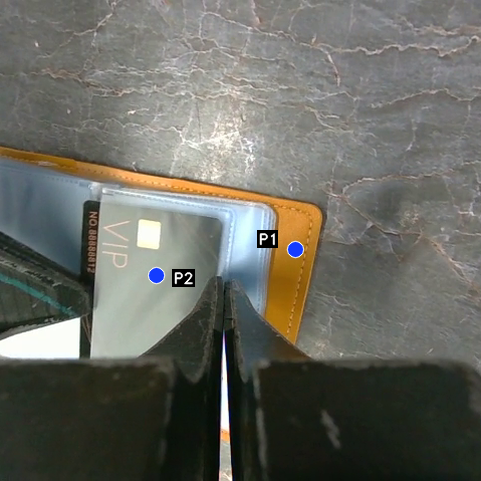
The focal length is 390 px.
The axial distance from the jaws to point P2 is 0.7 centimetres.
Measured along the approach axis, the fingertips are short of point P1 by 0.9 centimetres.
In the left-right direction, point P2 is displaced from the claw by 2.7 centimetres left.
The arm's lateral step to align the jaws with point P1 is 2.7 centimetres right.
